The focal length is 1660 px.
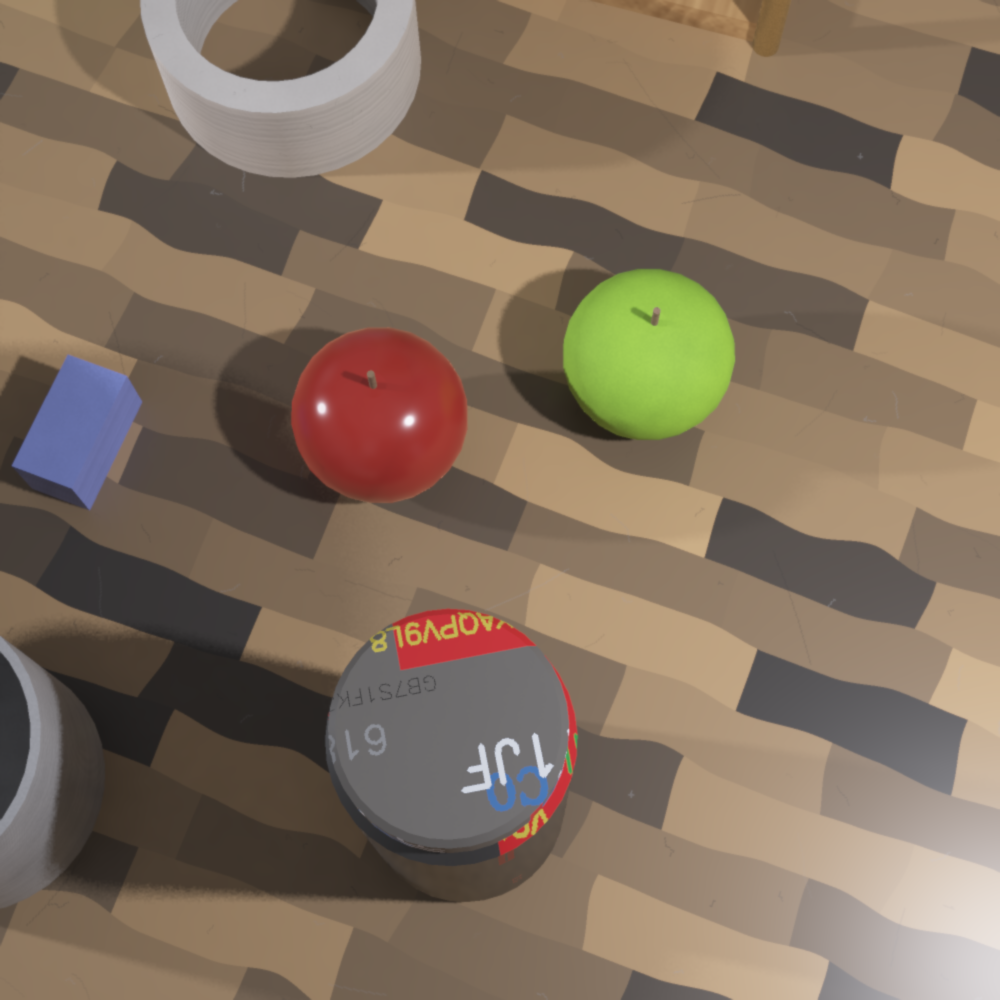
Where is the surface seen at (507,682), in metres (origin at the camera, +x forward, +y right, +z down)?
(0.431, 0.002, 0.047)

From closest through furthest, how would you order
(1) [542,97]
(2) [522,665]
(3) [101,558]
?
(2) [522,665], (3) [101,558], (1) [542,97]

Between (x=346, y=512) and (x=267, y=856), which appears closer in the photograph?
(x=267, y=856)

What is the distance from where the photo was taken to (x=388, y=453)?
561 millimetres

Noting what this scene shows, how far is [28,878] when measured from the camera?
54.4 centimetres

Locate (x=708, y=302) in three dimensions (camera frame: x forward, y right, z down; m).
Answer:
(0.578, 0.073, -0.069)

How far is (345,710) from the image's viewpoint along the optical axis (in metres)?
0.43

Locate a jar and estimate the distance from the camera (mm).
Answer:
(454,752), 426 mm

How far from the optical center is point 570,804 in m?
0.57

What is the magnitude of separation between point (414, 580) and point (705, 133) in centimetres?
21.3

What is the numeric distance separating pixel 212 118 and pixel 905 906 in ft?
1.23

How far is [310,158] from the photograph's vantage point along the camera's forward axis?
2.087ft

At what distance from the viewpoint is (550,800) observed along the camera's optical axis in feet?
1.44

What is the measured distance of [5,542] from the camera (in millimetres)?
604

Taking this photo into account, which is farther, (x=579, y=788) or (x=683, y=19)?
(x=683, y=19)

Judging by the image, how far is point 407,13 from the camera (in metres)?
0.61

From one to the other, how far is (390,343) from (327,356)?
2.2 centimetres

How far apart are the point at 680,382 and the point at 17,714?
0.846 ft
